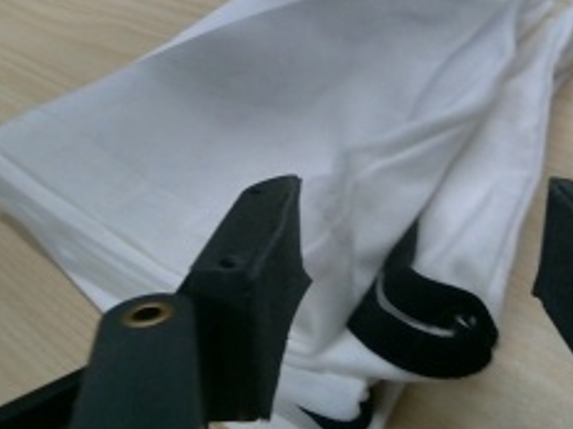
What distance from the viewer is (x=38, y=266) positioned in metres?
0.199

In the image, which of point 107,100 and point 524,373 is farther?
point 107,100

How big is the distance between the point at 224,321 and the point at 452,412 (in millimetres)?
86

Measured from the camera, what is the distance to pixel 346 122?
7.42 inches

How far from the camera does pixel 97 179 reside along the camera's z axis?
0.197 meters

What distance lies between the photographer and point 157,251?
0.181 m

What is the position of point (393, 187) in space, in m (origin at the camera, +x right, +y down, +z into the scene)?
(0.030, -0.008, 0.151)

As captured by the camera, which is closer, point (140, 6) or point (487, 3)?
point (487, 3)

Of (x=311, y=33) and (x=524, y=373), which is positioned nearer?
(x=524, y=373)

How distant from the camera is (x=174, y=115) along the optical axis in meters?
0.207

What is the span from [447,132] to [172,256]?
0.309 ft

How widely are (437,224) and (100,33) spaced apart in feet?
0.717

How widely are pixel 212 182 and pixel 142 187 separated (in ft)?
0.078

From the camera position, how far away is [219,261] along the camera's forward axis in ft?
0.246

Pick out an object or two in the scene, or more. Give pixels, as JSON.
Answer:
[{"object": "black band", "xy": [422, 336]}]

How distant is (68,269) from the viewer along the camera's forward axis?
0.630ft

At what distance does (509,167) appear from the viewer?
15.4 centimetres

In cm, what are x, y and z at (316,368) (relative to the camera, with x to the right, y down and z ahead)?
(0.7, 3.3, 12.0)
